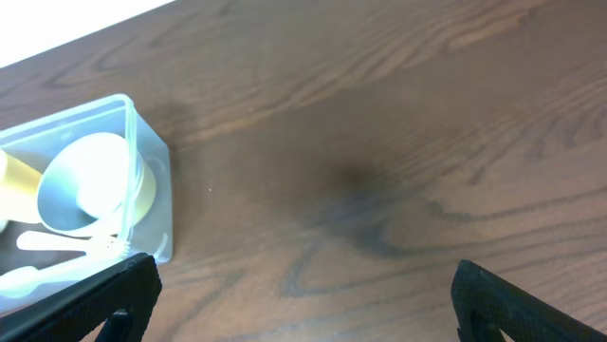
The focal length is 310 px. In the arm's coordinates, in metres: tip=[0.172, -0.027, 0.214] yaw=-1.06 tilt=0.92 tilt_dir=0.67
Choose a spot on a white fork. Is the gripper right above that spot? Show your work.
White fork: at (39, 238)
Spot straight below the gripper: (350, 314)
Offset right in the picture ~ -0.378 m
Offset up in the picture ~ 0.083 m
Picture right, in the arm's axes = (cos(yaw), sin(yaw)) = (cos(-1.06), sin(-1.06)) = (0.489, -0.872)
Picture up, in the arm's axes = (-sin(yaw), cos(yaw)) = (0.872, 0.489)
Move = offset right * picture right + offset up * picture up = -0.378 * (0.489, -0.872) + 0.083 * (0.872, 0.489) = (-0.112, 0.370) m
Goal = tip + move = (0.172, -0.027) + (-0.112, 0.370) = (0.060, 0.343) m
Distance to move = sqrt((-0.112)**2 + 0.370**2) = 0.387 m
Lined up (within 0.02 m)? 0.387 >= 0.02, so no
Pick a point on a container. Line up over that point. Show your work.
Container: at (34, 141)
Spot straight below the gripper: (350, 314)
Offset right in the picture ~ -0.349 m
Offset up in the picture ~ 0.179 m
Picture right, in the arm's axes = (cos(yaw), sin(yaw)) = (cos(-1.06), sin(-1.06)) = (0.489, -0.872)
Picture up, in the arm's axes = (-sin(yaw), cos(yaw)) = (0.872, 0.489)
Move = offset right * picture right + offset up * picture up = -0.349 * (0.489, -0.872) + 0.179 * (0.872, 0.489) = (-0.015, 0.392) m
Goal = tip + move = (0.172, -0.027) + (-0.015, 0.392) = (0.157, 0.365) m
Distance to move = sqrt((-0.015)**2 + 0.392**2) = 0.392 m
Lined up to begin with (within 0.02 m)? 0.392 >= 0.02, so no
